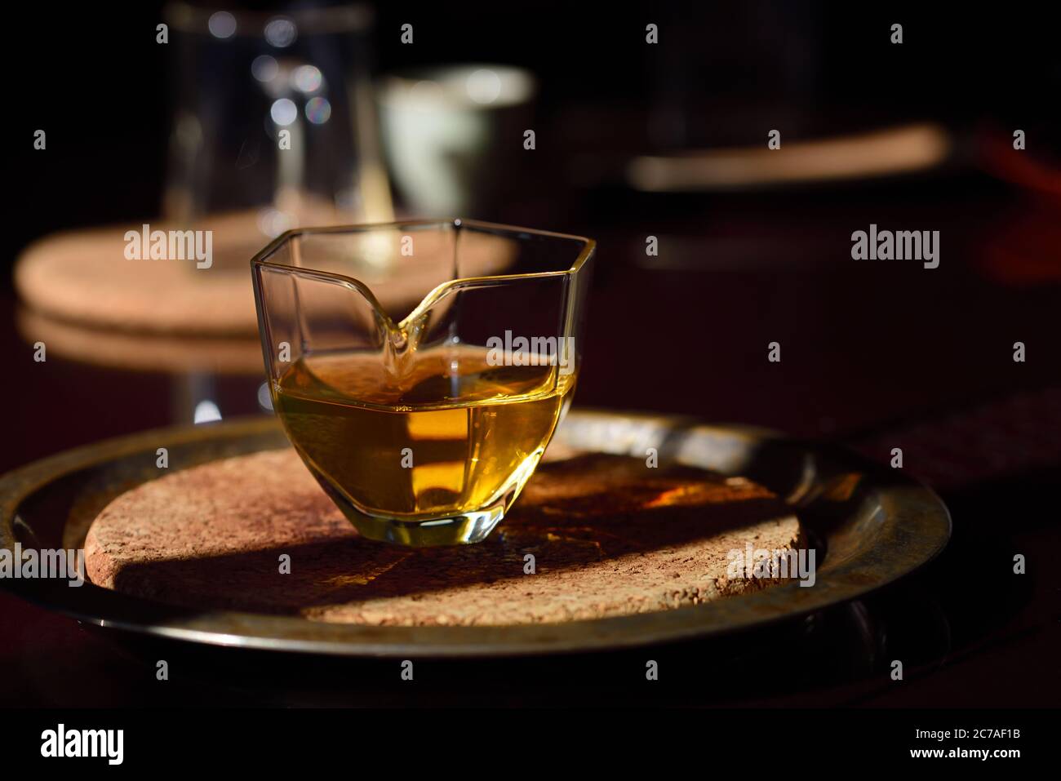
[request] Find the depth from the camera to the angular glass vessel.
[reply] 22.1 in
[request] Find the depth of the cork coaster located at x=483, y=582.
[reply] 20.1 in
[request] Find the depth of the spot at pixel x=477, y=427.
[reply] 21.1 in
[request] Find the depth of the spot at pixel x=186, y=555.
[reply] 20.7 in
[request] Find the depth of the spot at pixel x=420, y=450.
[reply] 20.9 in
